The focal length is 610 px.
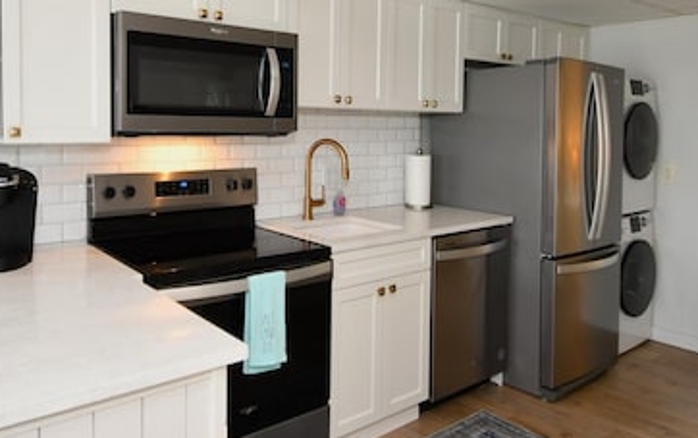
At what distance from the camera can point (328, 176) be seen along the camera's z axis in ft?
10.8

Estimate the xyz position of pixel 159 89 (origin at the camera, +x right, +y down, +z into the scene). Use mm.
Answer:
(-711, -483, 2183)

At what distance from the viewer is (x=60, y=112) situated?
6.57ft

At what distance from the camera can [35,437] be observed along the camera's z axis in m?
1.08

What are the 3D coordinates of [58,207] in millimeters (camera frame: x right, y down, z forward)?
(-1136, -46, 2274)

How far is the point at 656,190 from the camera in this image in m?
4.30

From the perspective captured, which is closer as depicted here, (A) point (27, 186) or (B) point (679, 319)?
(A) point (27, 186)

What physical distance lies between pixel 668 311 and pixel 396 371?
2419 mm

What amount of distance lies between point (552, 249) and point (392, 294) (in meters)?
1.00

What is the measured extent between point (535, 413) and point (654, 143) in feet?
6.70

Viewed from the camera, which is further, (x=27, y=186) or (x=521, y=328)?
(x=521, y=328)

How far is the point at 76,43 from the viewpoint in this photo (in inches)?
78.9

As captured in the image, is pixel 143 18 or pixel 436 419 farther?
pixel 436 419

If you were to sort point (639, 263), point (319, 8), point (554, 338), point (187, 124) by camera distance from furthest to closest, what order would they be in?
point (639, 263)
point (554, 338)
point (319, 8)
point (187, 124)

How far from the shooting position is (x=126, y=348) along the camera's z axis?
1.25m

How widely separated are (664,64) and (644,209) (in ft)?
3.18

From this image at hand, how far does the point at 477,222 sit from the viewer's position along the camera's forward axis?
3183mm

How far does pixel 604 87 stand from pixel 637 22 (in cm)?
114

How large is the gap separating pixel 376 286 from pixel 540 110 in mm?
1314

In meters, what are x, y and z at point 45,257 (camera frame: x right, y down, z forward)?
(-1.08, 0.14, 2.07)

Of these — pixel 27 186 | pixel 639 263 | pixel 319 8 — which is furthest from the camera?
pixel 639 263

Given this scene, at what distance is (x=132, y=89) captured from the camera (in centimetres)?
210

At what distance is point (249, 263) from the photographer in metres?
2.15
